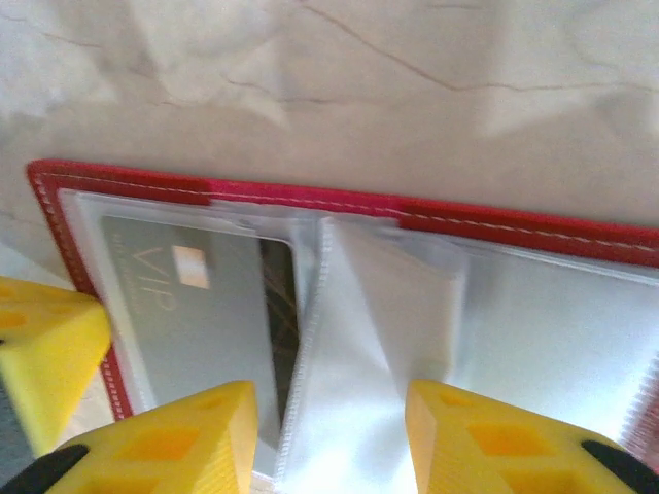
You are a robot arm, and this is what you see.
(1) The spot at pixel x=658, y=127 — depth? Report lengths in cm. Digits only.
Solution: 6.1
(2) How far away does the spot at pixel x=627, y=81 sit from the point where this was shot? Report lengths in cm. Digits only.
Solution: 6.0
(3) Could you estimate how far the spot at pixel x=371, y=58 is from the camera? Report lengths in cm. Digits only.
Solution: 7.0
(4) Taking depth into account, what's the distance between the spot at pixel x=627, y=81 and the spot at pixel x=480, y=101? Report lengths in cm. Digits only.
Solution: 2.1
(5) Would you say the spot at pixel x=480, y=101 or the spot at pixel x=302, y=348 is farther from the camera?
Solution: spot at pixel x=302, y=348
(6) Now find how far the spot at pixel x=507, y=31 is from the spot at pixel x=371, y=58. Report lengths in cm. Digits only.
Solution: 2.2
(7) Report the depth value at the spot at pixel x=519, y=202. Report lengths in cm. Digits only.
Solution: 7.3
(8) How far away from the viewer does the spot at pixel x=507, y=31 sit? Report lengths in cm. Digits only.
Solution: 6.2
